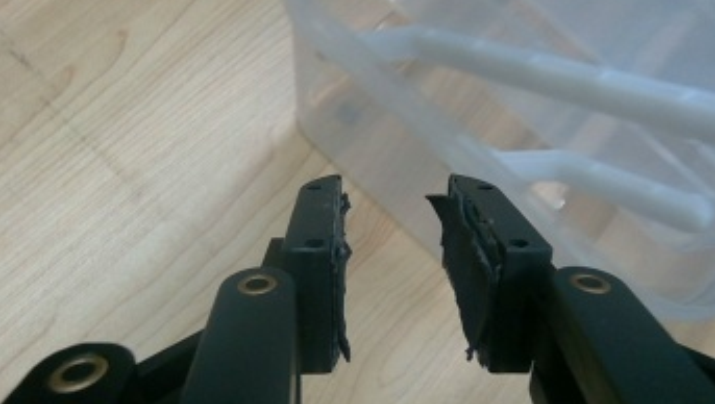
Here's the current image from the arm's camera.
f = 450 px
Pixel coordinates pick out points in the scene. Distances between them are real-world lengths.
| the spot at pixel (x=307, y=269) distance from the spot at pixel (x=219, y=144) | 17.0 centimeters. |
| the spot at pixel (x=103, y=161) distance from viewpoint | 22.6 centimeters. |
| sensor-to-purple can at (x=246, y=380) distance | Not in the image. |
